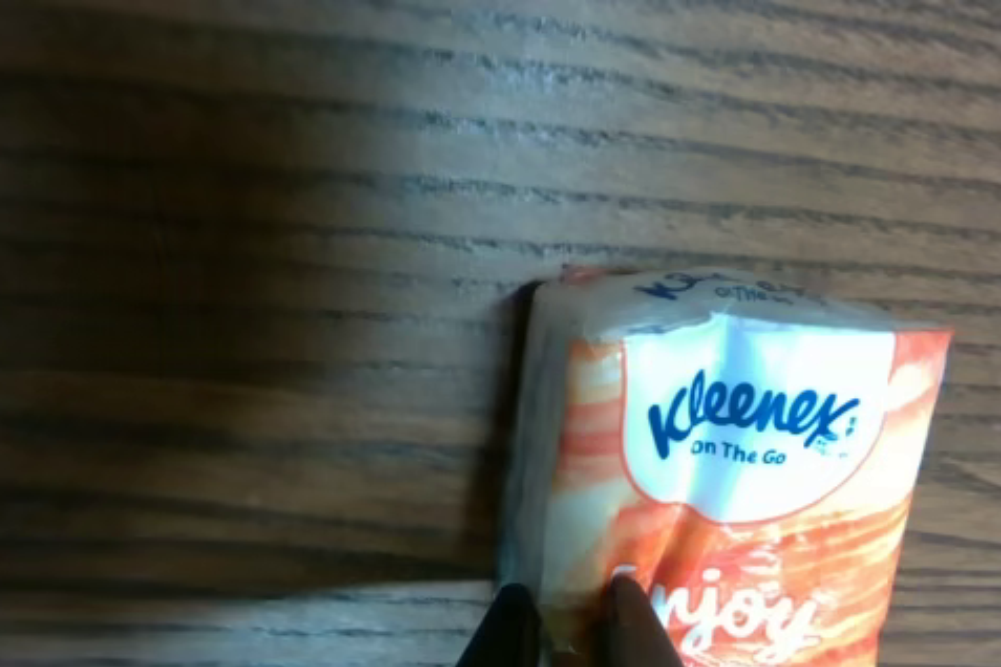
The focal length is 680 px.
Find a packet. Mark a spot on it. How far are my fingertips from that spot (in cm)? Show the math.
Where the fingertips would meet: at (549, 620), depth ≈ 9.5 cm
Packet: at (727, 395), depth ≈ 8.9 cm
Forward = object depth - fingertip depth = 8.9 - 9.5 = -0.6 cm
Right of the fingertips ≈ 2.3 cm
Down from the fingertips ≈ -3.2 cm
Total distance = √(forward² + right² + down²) = √((-0.6)² + 2.3² + (-3.2)²) = 4.0 cm
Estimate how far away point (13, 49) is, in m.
0.07
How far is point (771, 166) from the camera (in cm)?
10.2
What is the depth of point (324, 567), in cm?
9.6
